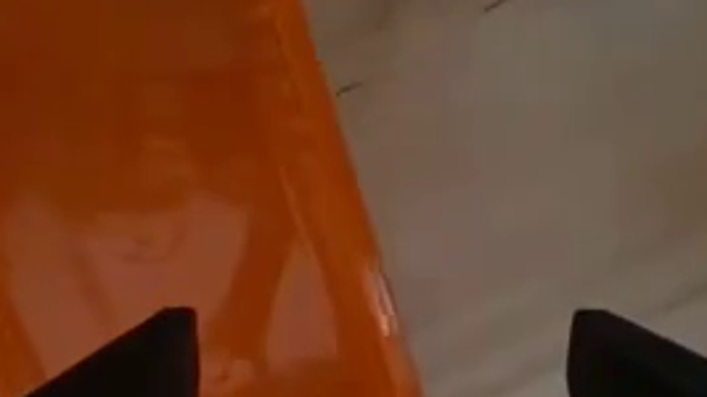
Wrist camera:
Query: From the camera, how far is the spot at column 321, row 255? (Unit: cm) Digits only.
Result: 20
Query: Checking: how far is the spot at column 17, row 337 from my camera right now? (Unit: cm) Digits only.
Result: 20
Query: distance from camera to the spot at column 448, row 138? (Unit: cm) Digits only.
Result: 20
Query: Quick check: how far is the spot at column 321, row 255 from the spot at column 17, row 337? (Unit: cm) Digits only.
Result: 7
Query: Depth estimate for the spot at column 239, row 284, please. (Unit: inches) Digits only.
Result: 8
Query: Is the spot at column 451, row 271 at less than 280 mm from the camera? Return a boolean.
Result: True
